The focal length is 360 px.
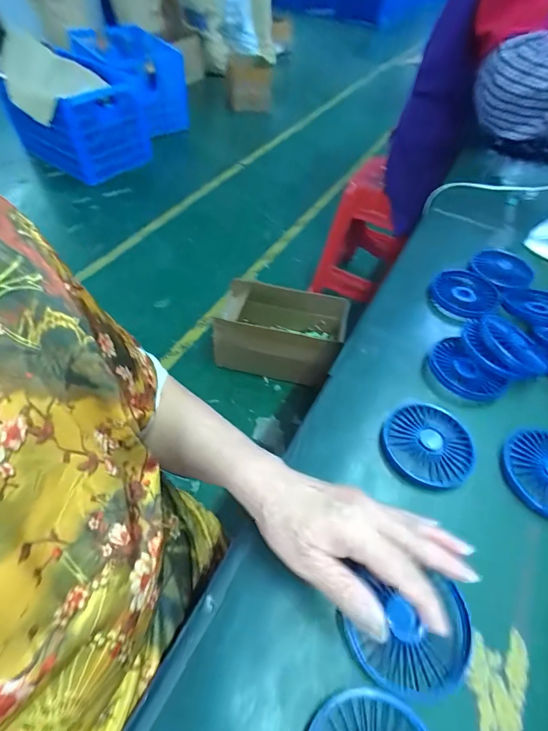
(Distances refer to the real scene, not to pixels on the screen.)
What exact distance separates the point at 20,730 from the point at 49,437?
0.438ft

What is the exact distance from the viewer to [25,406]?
180 millimetres

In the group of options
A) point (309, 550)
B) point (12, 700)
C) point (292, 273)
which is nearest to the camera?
point (12, 700)

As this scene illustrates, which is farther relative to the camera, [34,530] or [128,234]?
[128,234]

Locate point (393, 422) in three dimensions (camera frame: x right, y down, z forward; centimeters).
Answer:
(12.3, 5.8, 37.3)

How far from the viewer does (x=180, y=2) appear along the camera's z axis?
5.855 ft

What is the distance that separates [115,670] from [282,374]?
1033 millimetres

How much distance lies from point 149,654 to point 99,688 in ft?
0.28

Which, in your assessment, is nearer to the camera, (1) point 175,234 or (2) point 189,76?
(1) point 175,234

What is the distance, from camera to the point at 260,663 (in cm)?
25.4

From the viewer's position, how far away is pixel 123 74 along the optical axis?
5.380 ft

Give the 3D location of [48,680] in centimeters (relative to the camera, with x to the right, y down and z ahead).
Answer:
(-10.8, 15.1, 17.4)

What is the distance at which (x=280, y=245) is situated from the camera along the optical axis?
1615 mm

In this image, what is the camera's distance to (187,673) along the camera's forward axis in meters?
0.25

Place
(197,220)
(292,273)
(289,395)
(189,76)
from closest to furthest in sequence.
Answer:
(289,395), (292,273), (197,220), (189,76)

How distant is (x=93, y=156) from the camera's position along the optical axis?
5.255 ft

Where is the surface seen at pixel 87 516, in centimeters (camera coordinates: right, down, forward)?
(-10.4, 8.4, 20.3)

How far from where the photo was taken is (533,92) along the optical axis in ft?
2.26

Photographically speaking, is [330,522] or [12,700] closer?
[12,700]

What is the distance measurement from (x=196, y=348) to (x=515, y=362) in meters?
1.01

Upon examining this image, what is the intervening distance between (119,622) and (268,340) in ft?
3.14

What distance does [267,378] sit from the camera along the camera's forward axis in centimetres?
126.7

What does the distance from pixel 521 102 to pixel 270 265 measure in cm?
102.2
